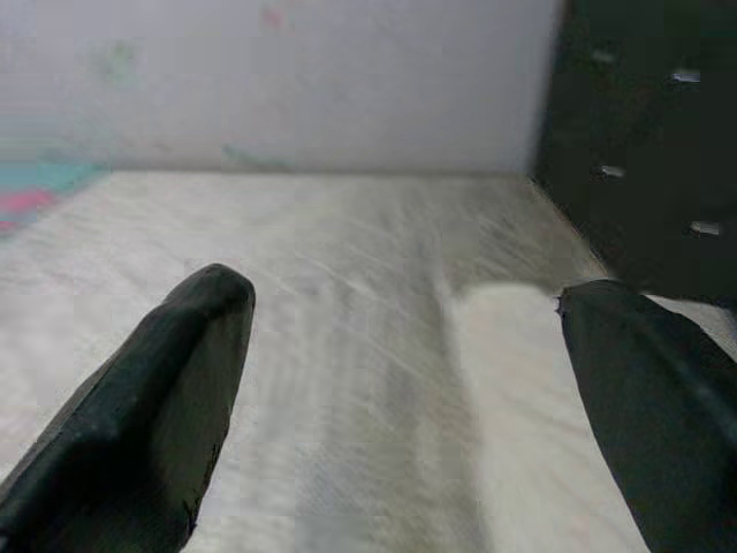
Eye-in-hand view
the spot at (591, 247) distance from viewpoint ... 91.3 centimetres
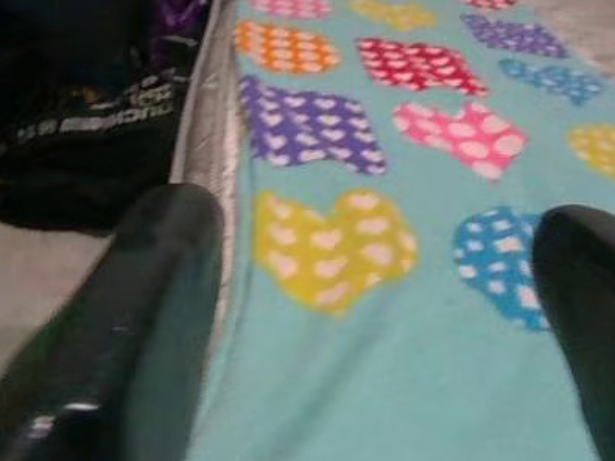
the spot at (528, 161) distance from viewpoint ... 52.8 centimetres
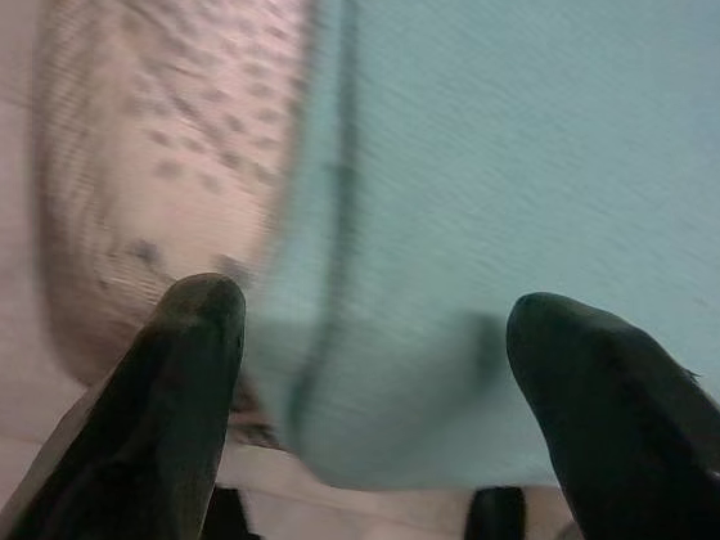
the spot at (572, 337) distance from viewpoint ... 8.4 centimetres
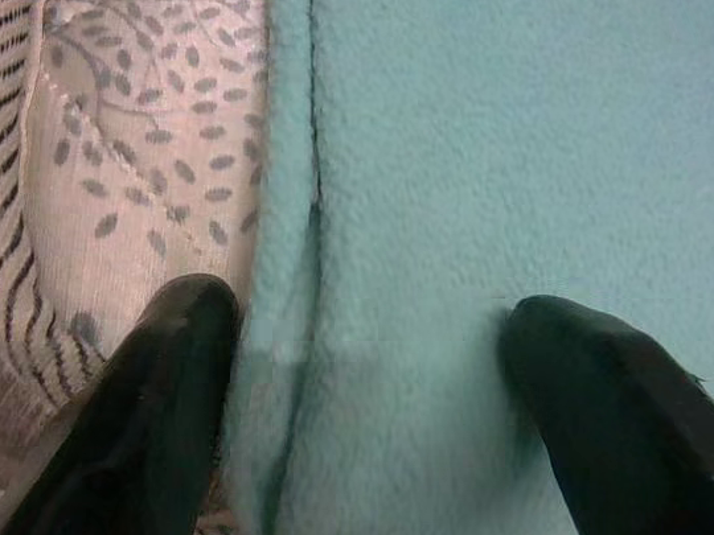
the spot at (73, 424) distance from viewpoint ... 6.0 centimetres
